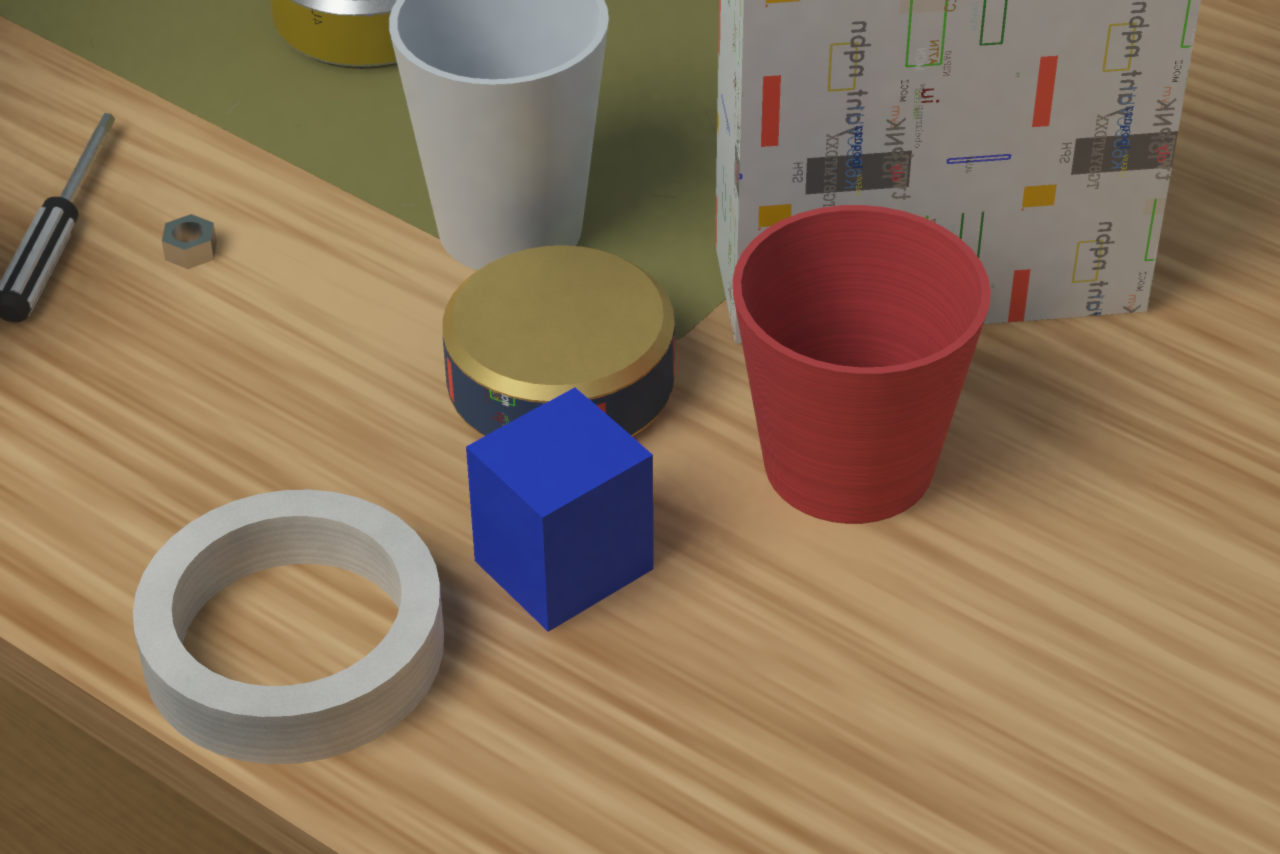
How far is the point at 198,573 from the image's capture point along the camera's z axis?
2.834 feet

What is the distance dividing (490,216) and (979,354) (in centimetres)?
19.3

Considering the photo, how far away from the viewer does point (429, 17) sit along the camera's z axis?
0.975 metres

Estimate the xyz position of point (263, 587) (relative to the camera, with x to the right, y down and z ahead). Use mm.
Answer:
(-130, 55, 880)

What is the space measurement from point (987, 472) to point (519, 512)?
0.602 feet

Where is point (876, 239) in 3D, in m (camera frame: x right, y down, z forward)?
(0.083, -0.066, 0.898)

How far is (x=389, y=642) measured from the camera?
83.0 centimetres

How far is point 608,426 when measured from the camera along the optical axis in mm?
856

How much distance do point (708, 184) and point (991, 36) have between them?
0.613 ft

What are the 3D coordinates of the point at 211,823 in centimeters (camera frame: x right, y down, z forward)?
(-31.0, 28.7, 184.2)

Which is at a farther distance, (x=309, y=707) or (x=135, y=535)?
(x=135, y=535)

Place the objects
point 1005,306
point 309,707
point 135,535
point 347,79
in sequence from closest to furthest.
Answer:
1. point 309,707
2. point 135,535
3. point 1005,306
4. point 347,79

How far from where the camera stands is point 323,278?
0.998m

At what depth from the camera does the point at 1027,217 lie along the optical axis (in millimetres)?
939

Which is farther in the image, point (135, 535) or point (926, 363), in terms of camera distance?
point (135, 535)

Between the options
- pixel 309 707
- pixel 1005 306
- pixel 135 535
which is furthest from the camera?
pixel 1005 306

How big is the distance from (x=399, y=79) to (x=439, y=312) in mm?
153

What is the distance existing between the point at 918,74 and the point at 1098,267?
0.400 ft

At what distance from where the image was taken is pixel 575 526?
840 mm

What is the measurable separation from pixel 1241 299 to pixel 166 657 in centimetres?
43.6

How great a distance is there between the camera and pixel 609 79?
1.090 metres

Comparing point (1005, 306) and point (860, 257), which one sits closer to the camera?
point (860, 257)

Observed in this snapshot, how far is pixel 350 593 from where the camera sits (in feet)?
2.881
